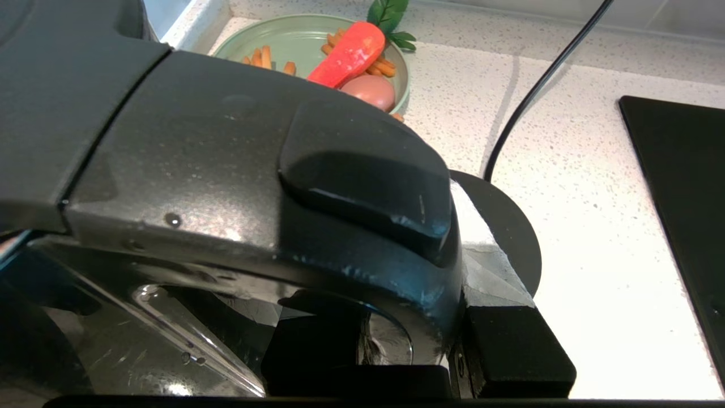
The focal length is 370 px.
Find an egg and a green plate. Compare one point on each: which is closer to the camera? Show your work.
Egg: pixel (371, 88), depth ≈ 33.6 cm
Green plate: pixel (293, 34), depth ≈ 39.6 cm
Depths: 33.6 < 39.6
Answer: egg
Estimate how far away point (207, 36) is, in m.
0.399
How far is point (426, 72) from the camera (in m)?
0.406
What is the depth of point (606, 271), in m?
0.292
